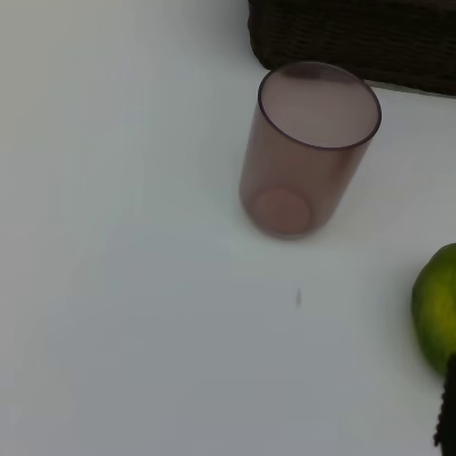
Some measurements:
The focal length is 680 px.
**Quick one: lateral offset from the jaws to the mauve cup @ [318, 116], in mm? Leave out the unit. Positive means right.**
68

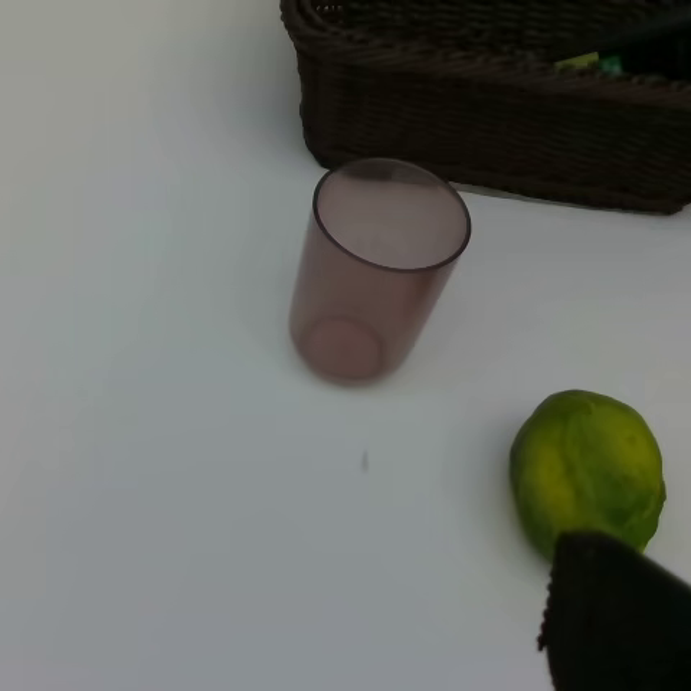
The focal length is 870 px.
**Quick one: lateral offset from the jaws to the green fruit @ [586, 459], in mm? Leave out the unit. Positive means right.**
141

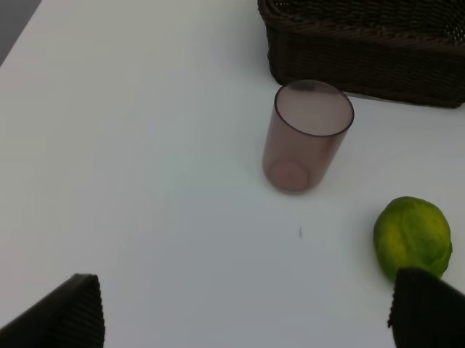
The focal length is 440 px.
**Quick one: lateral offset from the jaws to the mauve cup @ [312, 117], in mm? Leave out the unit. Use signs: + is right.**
68

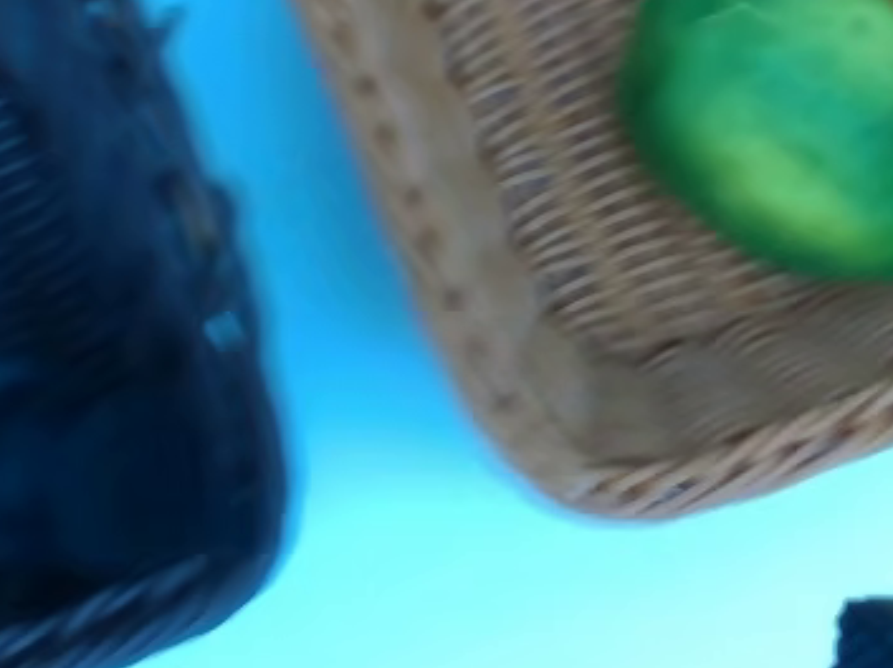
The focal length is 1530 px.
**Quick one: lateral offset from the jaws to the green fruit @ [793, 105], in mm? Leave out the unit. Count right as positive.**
95

